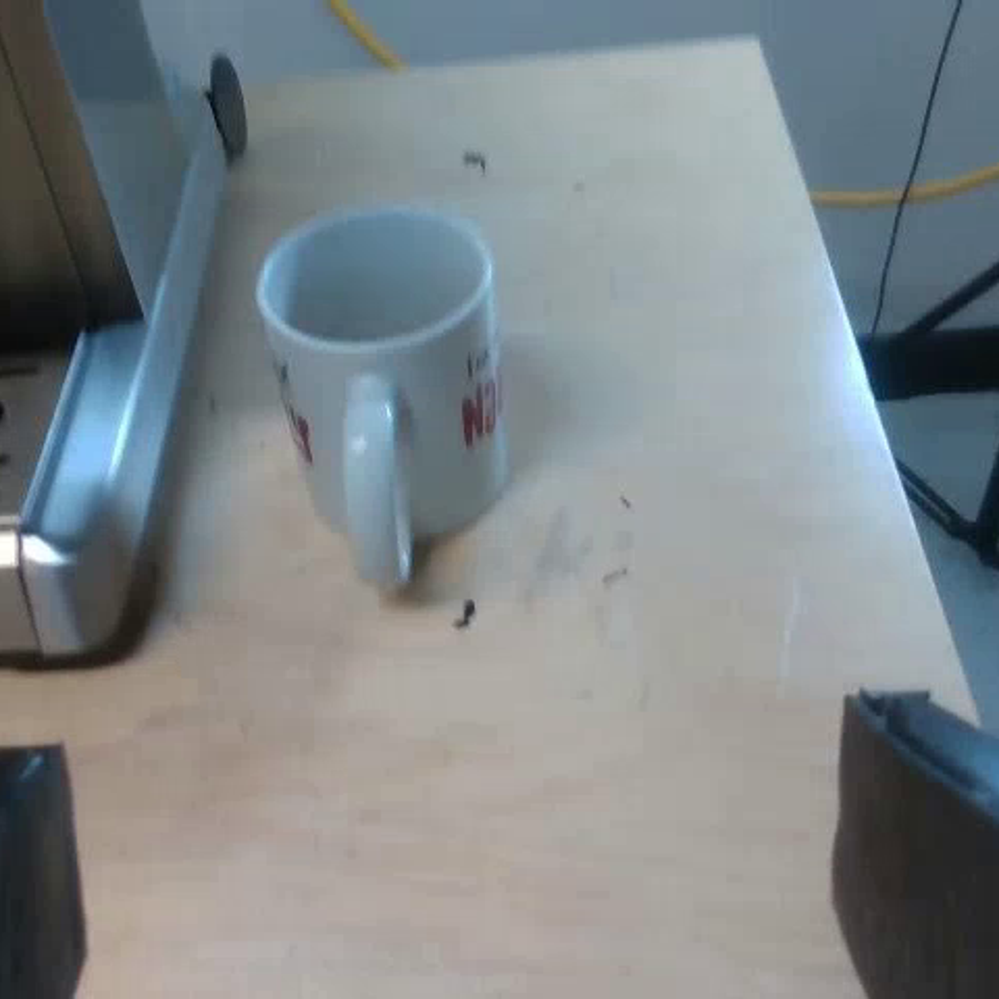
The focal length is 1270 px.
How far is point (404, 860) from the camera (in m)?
0.39
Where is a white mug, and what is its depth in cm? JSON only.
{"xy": [375, 300], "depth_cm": 47.8}
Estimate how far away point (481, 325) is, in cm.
42.7
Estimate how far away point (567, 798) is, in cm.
39.9
